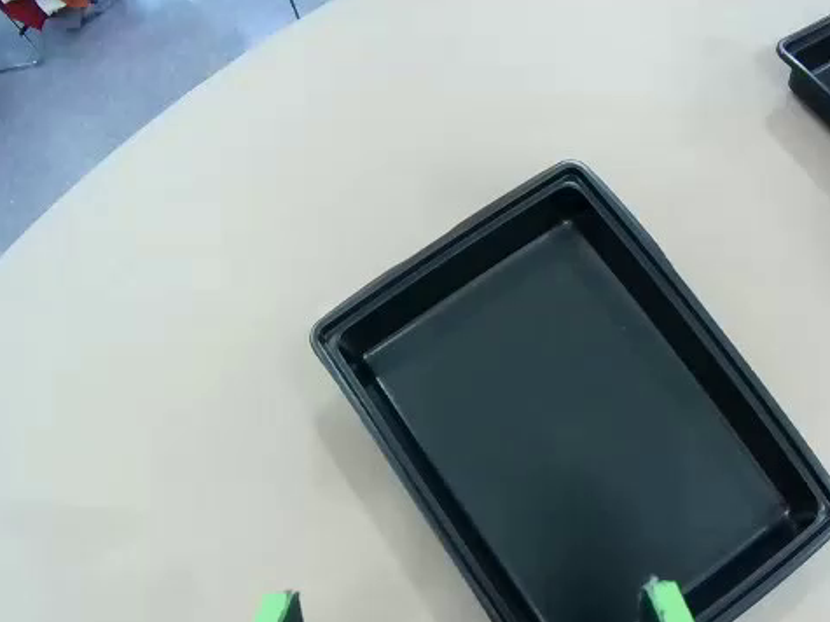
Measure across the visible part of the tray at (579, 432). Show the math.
Real size ≈ 13.6 cm
Edge pixels: (437, 532), (721, 335)
Apparent size = sqrt((721 - 437)^2 + (532 - 335)^2) = 346 px
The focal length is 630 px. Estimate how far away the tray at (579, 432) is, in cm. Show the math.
Depth = focal length * real size / apparent size = 630 * 13.6 / 346 = 24.8 cm
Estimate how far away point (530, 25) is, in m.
0.305
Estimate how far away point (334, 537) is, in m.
0.267
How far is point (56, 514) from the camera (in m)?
0.287
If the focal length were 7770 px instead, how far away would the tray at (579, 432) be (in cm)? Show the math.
Depth = focal length * real size / apparent size = 7770 * 13.6 / 346 = 305.4 cm
